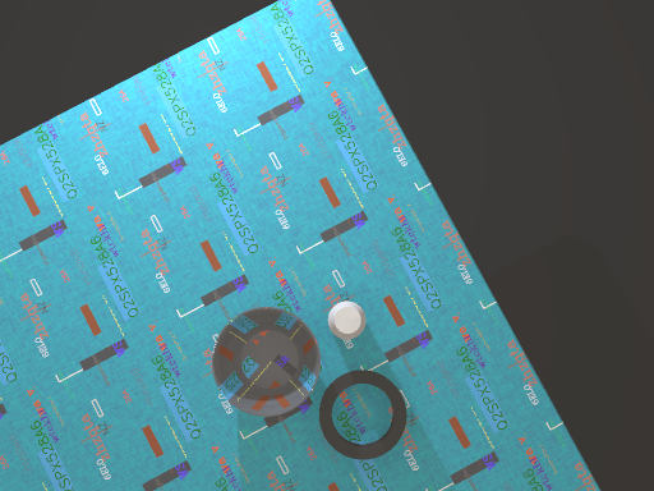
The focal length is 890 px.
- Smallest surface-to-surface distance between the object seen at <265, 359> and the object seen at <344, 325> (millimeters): 20 millimetres
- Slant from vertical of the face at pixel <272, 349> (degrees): 90°
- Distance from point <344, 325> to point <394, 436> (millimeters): 177 millimetres
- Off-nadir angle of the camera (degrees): 5°
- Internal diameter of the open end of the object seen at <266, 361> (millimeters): 124 millimetres
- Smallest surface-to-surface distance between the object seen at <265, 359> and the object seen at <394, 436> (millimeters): 25 millimetres
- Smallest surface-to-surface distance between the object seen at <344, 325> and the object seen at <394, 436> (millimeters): 41 millimetres
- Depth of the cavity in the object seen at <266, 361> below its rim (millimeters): 63 millimetres
